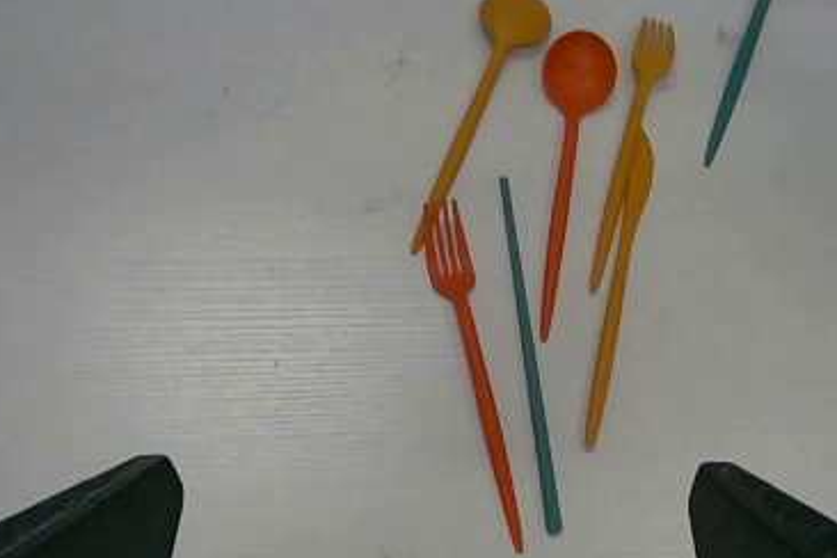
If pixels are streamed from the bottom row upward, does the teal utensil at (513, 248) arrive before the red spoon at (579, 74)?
yes

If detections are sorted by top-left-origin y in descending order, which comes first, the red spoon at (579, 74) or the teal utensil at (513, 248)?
the teal utensil

